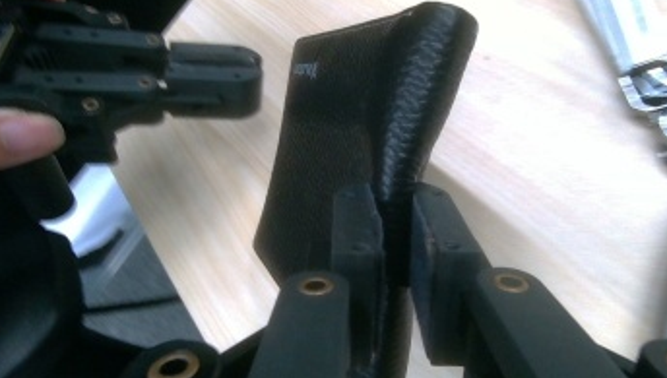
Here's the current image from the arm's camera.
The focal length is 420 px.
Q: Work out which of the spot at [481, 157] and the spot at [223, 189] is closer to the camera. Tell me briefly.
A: Looks like the spot at [481, 157].
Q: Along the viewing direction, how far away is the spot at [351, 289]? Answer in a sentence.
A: It's about 0.076m away.
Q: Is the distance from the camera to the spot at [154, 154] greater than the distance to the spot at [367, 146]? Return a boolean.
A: True
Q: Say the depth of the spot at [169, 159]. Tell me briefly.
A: Roughly 0.264m.
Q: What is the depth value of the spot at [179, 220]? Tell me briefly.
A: 0.244m.
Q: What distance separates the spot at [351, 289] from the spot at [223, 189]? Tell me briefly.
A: About 0.172m.
